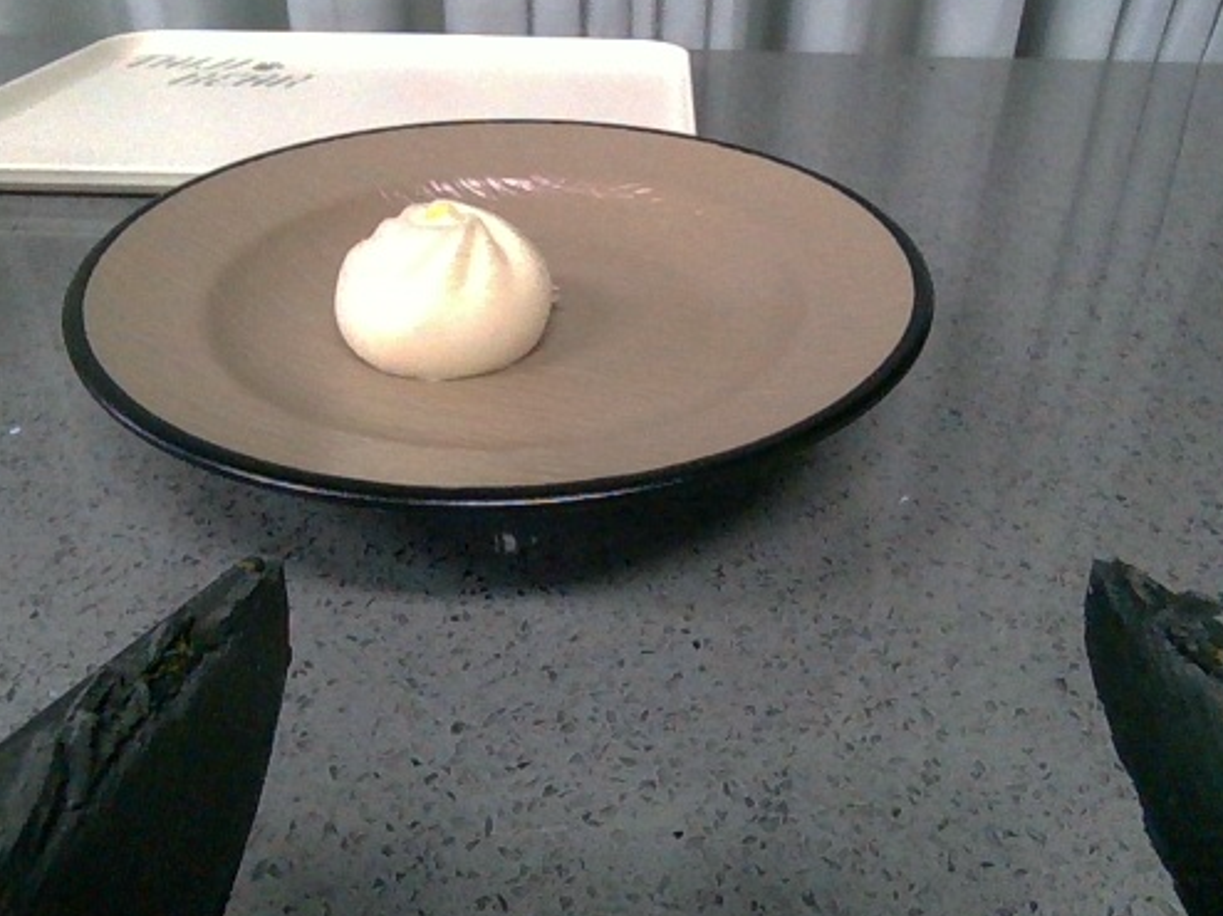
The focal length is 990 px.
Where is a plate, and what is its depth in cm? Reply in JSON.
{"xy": [741, 305], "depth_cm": 29.2}
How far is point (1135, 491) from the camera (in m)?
0.261
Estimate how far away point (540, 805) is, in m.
0.177
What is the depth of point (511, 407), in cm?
27.0
